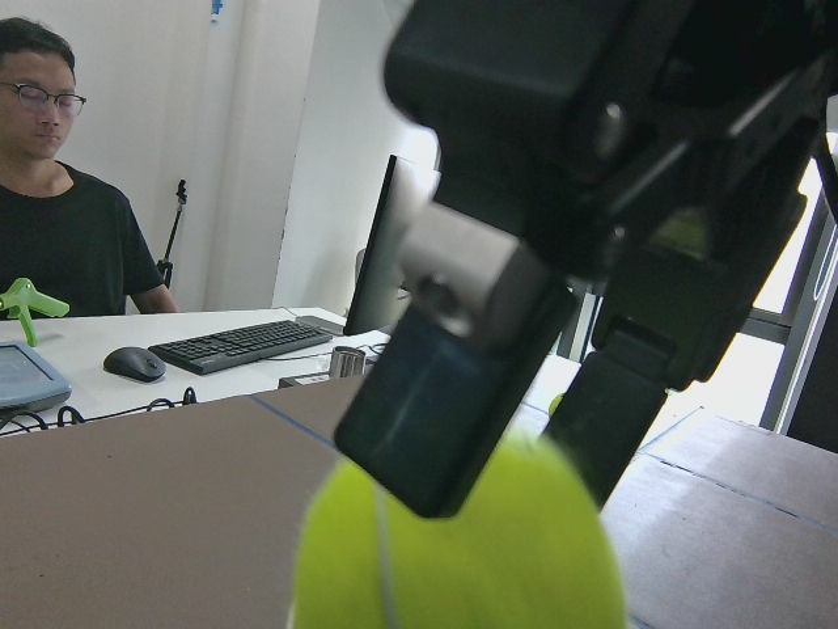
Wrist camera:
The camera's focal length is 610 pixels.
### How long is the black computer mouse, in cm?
about 9.5 centimetres

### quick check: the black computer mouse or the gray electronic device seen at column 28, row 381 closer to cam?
the gray electronic device

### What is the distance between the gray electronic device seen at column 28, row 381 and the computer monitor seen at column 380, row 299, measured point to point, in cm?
about 56.7 centimetres

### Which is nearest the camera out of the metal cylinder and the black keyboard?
the metal cylinder

